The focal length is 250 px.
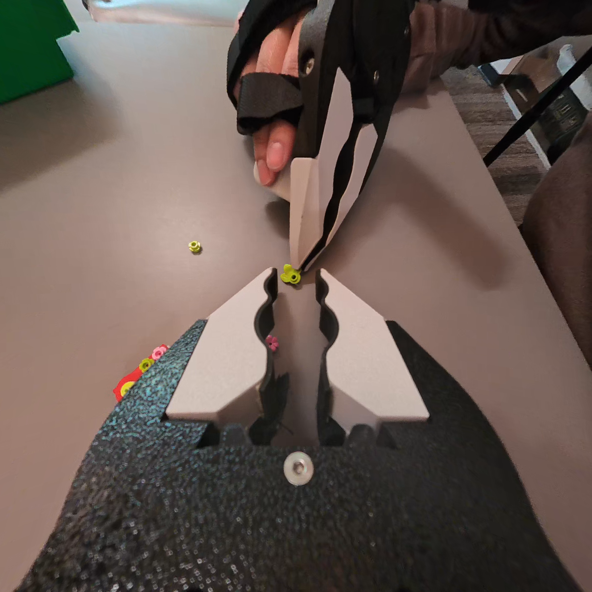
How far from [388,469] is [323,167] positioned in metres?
0.131

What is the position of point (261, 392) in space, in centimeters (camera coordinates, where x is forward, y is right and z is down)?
(7.0, -1.0, 2.7)

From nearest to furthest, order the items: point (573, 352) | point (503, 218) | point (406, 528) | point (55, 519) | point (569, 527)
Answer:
point (406, 528) < point (55, 519) < point (569, 527) < point (573, 352) < point (503, 218)

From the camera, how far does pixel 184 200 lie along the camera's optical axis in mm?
181

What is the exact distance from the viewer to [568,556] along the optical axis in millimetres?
135

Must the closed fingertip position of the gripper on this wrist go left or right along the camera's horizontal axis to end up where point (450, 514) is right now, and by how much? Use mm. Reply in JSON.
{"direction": "right", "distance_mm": 27}

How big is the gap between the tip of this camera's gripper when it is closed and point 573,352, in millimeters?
204

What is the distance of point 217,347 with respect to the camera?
0.083 metres

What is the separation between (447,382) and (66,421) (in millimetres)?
178

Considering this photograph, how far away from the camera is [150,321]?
0.151m

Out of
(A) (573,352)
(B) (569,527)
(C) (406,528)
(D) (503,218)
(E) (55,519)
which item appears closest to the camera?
(C) (406,528)

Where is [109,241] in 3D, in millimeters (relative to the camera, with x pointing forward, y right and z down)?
(164, -123, -36)

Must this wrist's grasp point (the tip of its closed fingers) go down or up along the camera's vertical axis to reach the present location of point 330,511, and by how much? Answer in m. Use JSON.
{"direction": "down", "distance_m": 0.053}

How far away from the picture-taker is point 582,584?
132mm

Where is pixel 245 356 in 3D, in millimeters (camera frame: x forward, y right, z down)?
(79, -16, 19)

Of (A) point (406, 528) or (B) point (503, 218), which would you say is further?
(B) point (503, 218)

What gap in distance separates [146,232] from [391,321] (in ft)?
0.543

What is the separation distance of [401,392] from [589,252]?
0.232 metres

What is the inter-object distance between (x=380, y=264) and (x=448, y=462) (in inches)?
5.66

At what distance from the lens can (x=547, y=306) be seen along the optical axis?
0.185m

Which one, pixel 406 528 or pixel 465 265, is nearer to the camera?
pixel 406 528

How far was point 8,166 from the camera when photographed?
0.172 meters

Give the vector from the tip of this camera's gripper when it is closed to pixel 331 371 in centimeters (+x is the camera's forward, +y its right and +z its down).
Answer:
(-7.8, 1.1, 3.8)

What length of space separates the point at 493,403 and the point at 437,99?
28.2 cm

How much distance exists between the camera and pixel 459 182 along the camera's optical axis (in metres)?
0.217

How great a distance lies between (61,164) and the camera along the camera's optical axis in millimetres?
178

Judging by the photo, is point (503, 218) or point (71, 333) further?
point (503, 218)
